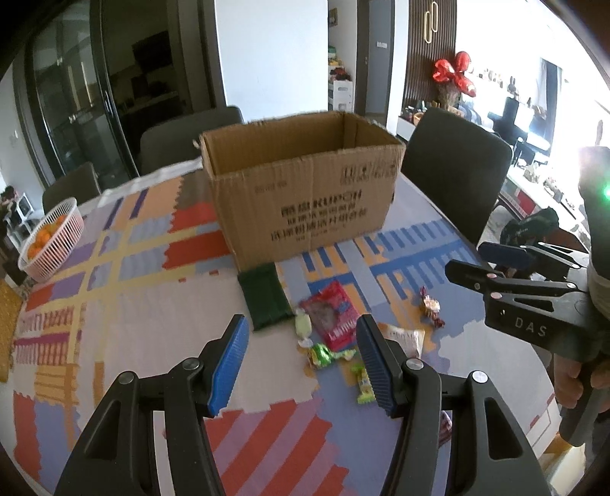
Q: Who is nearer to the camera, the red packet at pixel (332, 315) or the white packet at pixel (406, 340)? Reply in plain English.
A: Comparing the red packet at pixel (332, 315) with the white packet at pixel (406, 340), the nearer to the camera is the white packet.
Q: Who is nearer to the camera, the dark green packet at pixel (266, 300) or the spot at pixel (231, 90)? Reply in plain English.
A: Comparing the dark green packet at pixel (266, 300) with the spot at pixel (231, 90), the nearer to the camera is the dark green packet at pixel (266, 300).
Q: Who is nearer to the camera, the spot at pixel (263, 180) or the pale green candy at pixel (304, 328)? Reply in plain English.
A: Comparing the spot at pixel (263, 180) with the pale green candy at pixel (304, 328), the nearer to the camera is the spot at pixel (263, 180).
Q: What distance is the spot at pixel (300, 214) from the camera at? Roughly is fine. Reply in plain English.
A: From the lens, the spot at pixel (300, 214) is about 27 centimeters away.
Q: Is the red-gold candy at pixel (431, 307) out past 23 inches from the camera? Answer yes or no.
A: no
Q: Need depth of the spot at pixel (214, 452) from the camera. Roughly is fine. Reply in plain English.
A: The camera is separated from the spot at pixel (214, 452) by 16 centimeters.
